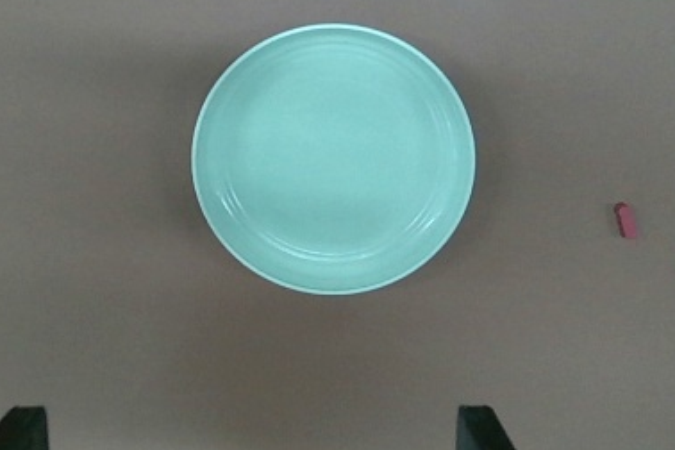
forward distance from the jaw tips along the gripper's pointing direction to the green plate located at (334, 159) (centimeters): 34
side offset from the gripper to the green plate located at (334, 159) (centimeters): 4 right
